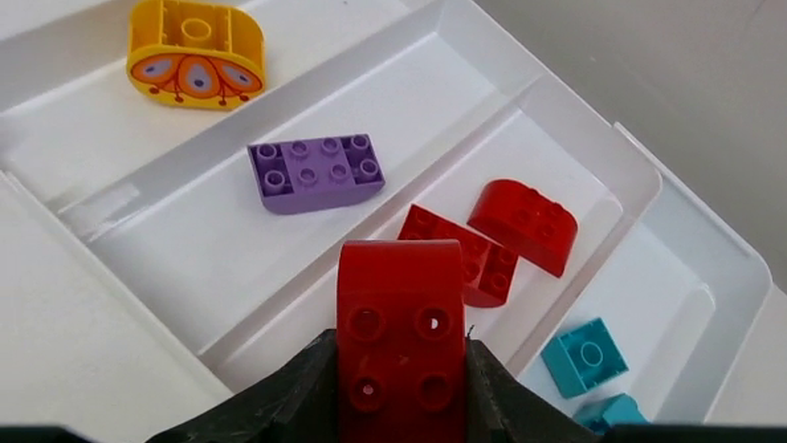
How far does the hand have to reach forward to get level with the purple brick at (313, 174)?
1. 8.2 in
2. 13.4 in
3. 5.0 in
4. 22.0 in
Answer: 3.
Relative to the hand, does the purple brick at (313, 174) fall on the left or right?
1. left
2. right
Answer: 1.
